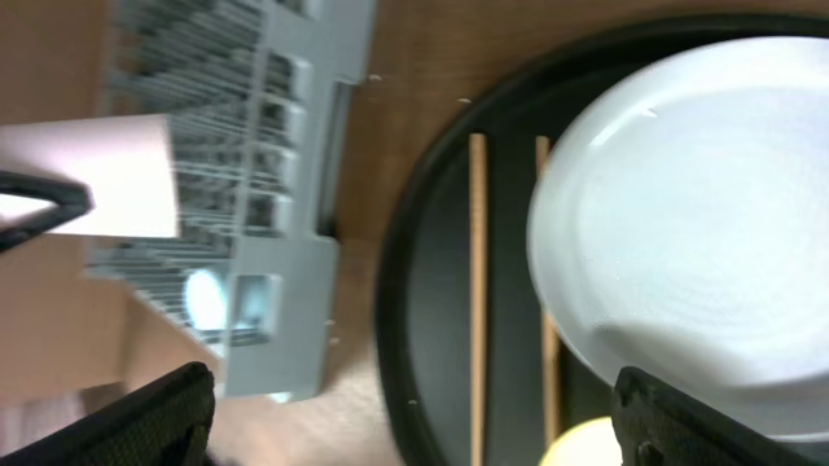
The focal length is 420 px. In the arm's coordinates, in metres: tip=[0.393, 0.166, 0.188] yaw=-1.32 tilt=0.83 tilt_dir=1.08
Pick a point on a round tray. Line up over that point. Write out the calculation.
Round tray: pixel (534, 104)
Spot straight below the gripper: (620, 318)
Gap right in the picture ≈ -0.049 m
Gap up in the picture ≈ 0.142 m
Picture right, in the arm's axes = (cos(yaw), sin(yaw)) = (cos(-1.32), sin(-1.32)) = (0.248, -0.969)
Picture up, in the arm's axes = (-sin(yaw), cos(yaw)) = (0.969, 0.248)
Move = gap right × picture right + gap up × picture up = -0.049 × (0.248, -0.969) + 0.142 × (0.969, 0.248) = (0.125, 0.083) m
Target = tip + move = (0.393, 0.166) + (0.125, 0.083) = (0.518, 0.249) m
Distance to move = √(0.125² + 0.083²) = 0.150 m
Already lined up (within 0.02 m)? 0.150 ≥ 0.02, so no
